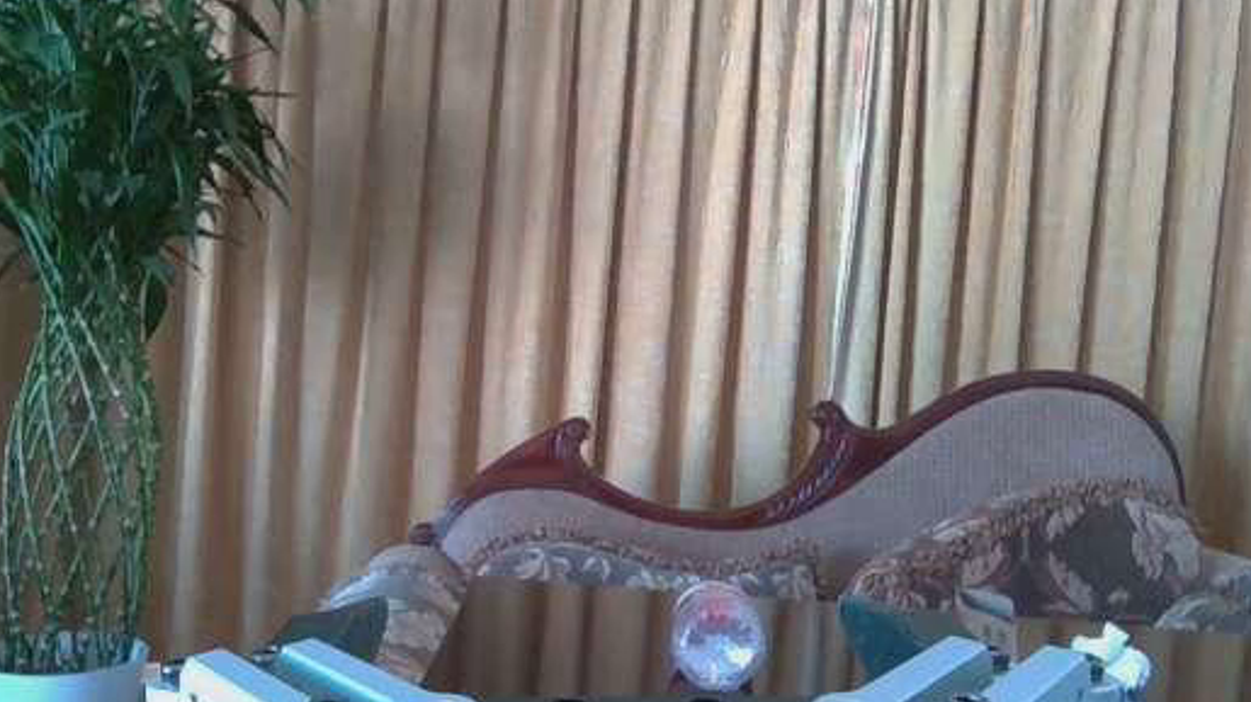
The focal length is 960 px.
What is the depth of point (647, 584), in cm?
185.1
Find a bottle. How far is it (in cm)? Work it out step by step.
Location: (715, 630)
Edges: (671, 637), (766, 637)
Apparent size = 766 − 671 = 95 px
Actual size ≈ 6.4 cm
Distance from the camera = focal length × actual size / apparent size = 960 × 6.4 / 95 = 64.7 cm
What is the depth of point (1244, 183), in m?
2.659
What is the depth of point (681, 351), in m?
2.643
